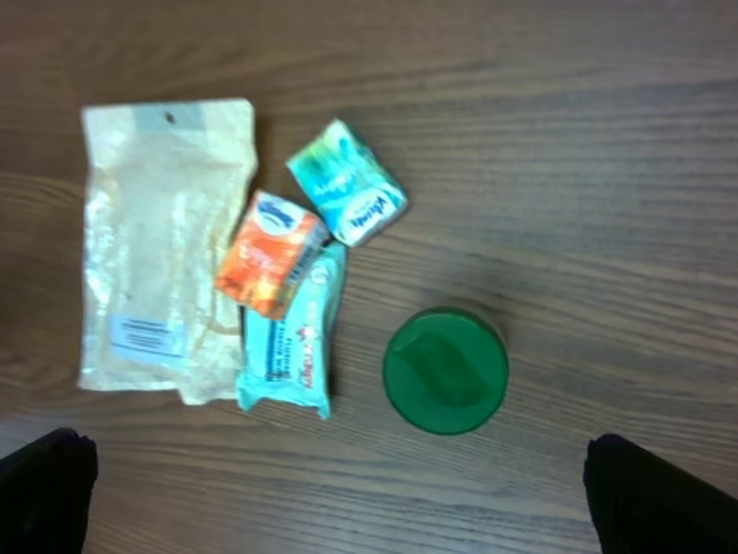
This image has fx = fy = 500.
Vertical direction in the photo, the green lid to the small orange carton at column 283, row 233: up.
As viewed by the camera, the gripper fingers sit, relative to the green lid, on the left.
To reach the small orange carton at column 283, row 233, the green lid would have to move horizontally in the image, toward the left.
